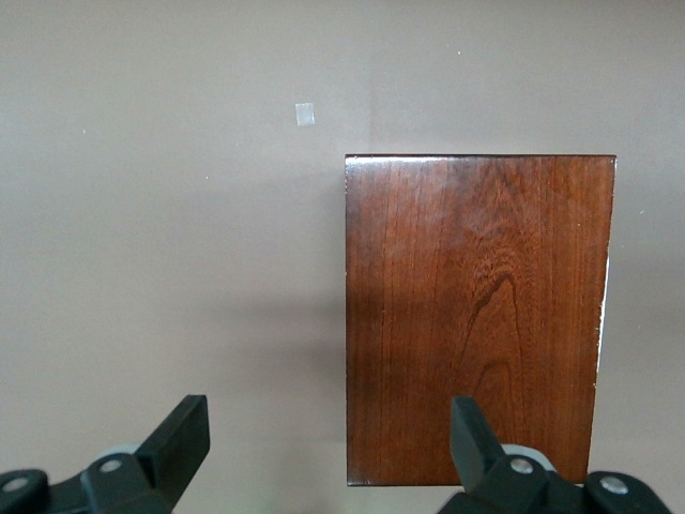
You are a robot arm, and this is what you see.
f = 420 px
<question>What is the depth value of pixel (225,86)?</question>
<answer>approximately 0.569 meters</answer>
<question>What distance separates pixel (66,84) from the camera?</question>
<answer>approximately 0.567 meters</answer>
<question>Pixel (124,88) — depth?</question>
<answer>approximately 0.568 meters</answer>
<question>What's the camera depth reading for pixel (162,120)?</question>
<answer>approximately 0.575 meters</answer>
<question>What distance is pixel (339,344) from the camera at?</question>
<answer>approximately 0.627 meters</answer>
